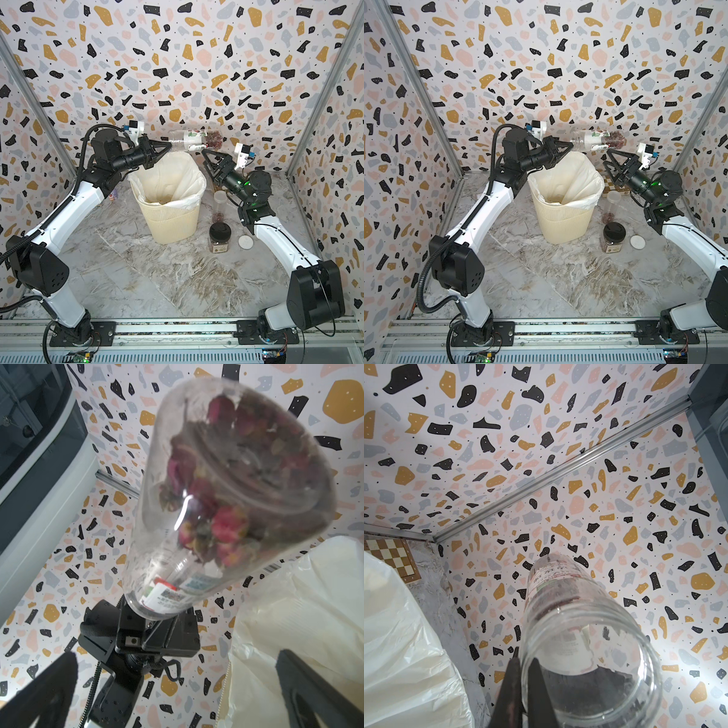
**Question:** By what amount is point 473,628 deeper than point 543,424?
[a] 0.246 m
[b] 0.957 m
[c] 0.125 m
[d] 0.486 m
**Answer:** [a]

**Question:** camera to point 432,584 longer than camera to point 551,688?
[a] No
[b] Yes
**Answer:** [b]

**Question:** Please report the distance between the lens and point 543,382.
[a] 0.389 m
[b] 1.101 m
[c] 0.778 m
[d] 0.550 m
**Answer:** [a]

**Question:** Along the viewing direction, how far away is point 656,500?
[a] 1.419 m
[b] 0.696 m
**Answer:** [b]

**Question:** Estimate the distance between the camera and point 536,477.
[a] 1.458 m
[b] 0.708 m
[c] 1.016 m
**Answer:** [b]

**Question:** Tell me how far it is between point 536,477 and point 473,628.
[a] 0.562 m
[b] 0.334 m
[c] 0.198 m
**Answer:** [a]

